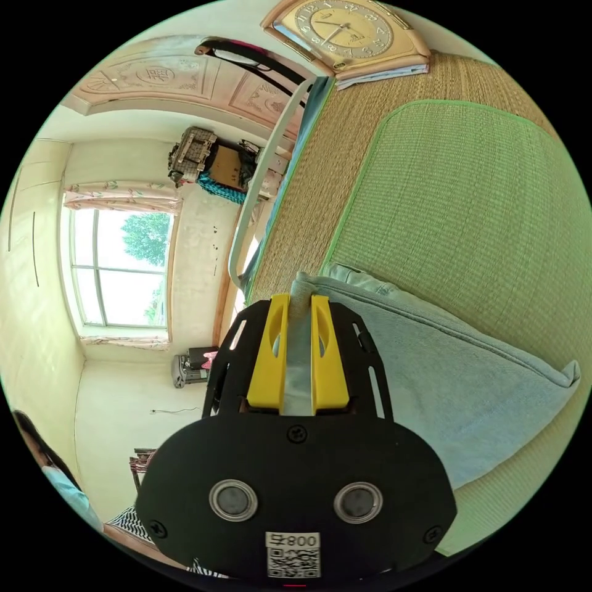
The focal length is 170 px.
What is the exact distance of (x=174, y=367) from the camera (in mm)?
2961

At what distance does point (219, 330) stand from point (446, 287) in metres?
3.59

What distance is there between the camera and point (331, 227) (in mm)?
352

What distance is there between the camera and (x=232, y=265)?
630mm

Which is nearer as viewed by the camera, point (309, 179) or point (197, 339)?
point (309, 179)

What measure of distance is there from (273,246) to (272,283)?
12.2 centimetres

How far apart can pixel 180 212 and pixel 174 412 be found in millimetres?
3503

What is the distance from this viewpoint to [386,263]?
254mm

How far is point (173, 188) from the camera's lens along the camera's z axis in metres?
1.64

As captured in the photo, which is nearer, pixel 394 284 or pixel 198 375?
pixel 394 284

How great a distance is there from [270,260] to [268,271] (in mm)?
37

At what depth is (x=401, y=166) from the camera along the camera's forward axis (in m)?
0.21

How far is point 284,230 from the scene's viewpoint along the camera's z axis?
49.7 cm

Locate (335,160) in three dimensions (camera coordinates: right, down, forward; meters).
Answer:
(0.088, -0.344, 0.339)

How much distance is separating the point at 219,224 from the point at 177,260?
84.3 cm

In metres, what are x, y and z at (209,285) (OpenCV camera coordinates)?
(-1.508, -0.272, 2.699)

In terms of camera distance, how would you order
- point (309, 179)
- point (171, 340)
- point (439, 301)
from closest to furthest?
point (439, 301) → point (309, 179) → point (171, 340)

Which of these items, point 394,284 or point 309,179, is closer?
point 394,284

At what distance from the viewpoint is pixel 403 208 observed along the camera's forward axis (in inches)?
8.86

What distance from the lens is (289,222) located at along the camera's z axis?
18.84 inches

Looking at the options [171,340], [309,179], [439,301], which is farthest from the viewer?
[171,340]

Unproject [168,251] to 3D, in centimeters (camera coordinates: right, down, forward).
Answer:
(-197.6, -75.1, 211.5)

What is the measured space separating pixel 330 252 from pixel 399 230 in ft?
0.49
